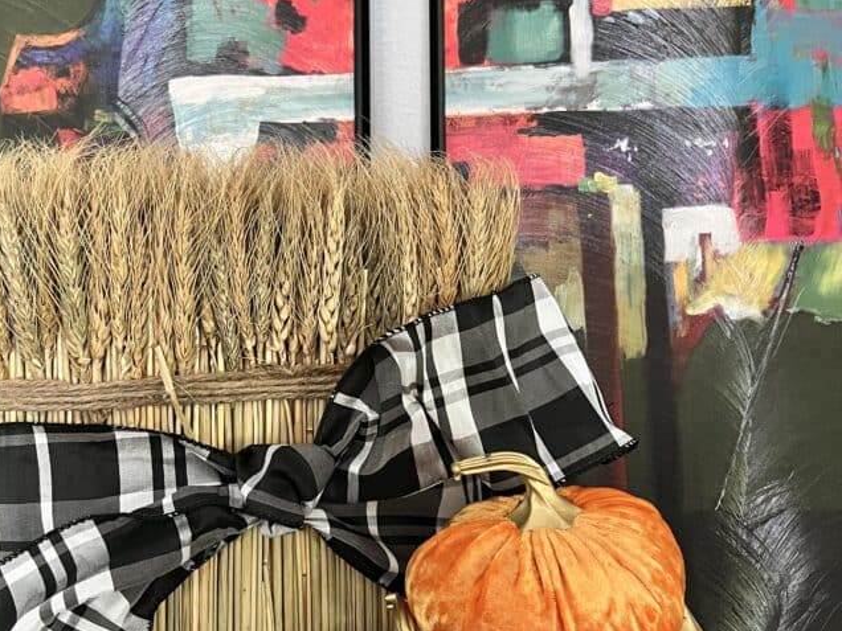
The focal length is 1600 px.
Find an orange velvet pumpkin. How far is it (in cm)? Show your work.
Position in the image: (550, 589)
Edges: (408, 570), (682, 606)
Size in pixels = sqrt((682 - 408)^2 + (606 - 570)^2) = 276 px
True size ≈ 12.6 cm
Distance = focal length * true size / size in pixels = 1600 * 12.6 / 276 = 73.0 cm
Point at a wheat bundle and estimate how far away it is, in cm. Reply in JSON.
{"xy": [221, 377], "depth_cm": 80.2}
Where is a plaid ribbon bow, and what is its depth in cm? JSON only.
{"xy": [179, 515], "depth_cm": 77.8}
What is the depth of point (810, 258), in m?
0.95
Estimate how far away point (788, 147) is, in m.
0.95
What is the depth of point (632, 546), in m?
0.74
